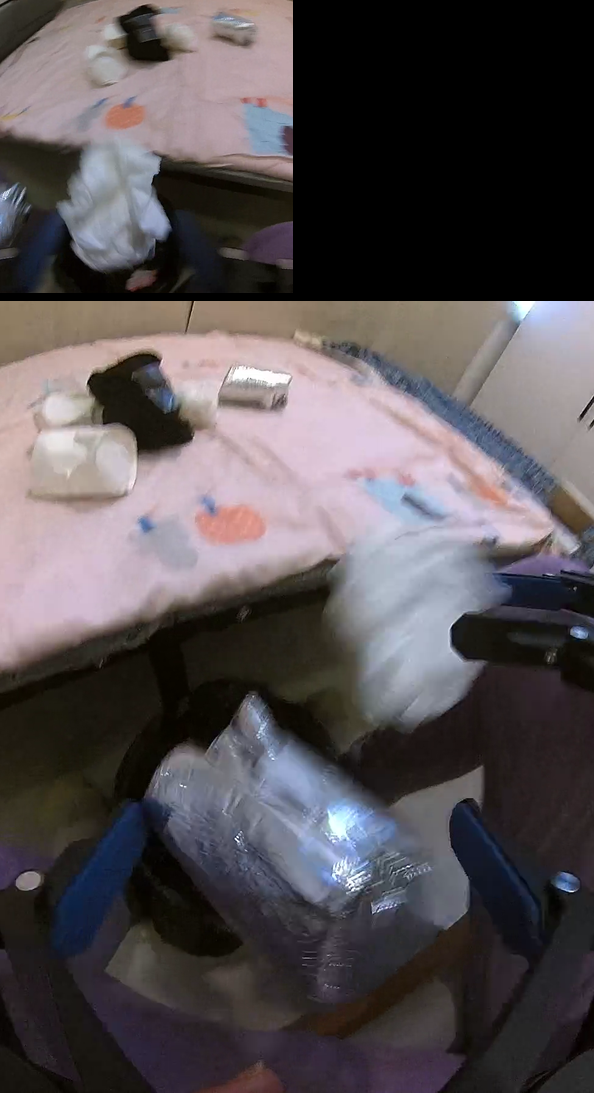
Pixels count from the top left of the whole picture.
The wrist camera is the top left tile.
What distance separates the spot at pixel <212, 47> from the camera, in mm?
It's about 328 millimetres away.
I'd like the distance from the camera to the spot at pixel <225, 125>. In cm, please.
The spot at pixel <225, 125> sits about 20.7 centimetres away.
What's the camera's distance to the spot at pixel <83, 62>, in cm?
It's 37.4 centimetres away.
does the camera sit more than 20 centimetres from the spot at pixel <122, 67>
yes
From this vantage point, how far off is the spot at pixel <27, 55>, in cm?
It's 51.6 centimetres away.
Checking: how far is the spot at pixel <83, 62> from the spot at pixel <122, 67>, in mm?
Approximately 116 millimetres.
